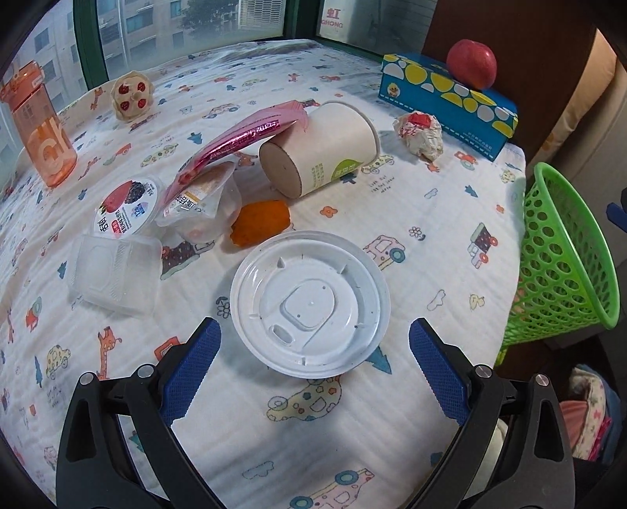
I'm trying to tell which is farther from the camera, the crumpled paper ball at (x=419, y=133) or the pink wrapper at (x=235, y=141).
the crumpled paper ball
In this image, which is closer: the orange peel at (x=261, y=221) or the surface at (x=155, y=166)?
the orange peel at (x=261, y=221)
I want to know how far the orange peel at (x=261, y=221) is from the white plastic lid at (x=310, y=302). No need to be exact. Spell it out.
six centimetres
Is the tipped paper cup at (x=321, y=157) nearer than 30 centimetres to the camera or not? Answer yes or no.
yes
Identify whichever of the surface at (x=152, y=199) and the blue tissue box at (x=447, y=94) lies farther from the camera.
the blue tissue box at (x=447, y=94)
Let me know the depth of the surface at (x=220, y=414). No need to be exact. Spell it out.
eleven centimetres
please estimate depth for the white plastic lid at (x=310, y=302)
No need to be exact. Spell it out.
sixteen centimetres
